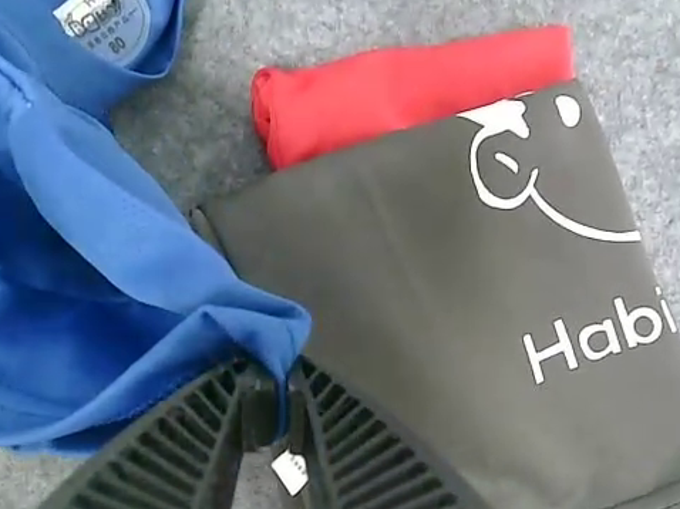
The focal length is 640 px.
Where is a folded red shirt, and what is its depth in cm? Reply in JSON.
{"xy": [410, 88], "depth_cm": 25.8}
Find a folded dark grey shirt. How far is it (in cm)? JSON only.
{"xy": [468, 350], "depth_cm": 21.5}
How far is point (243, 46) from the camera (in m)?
0.265
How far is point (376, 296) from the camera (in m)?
0.200
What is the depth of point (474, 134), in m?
0.212
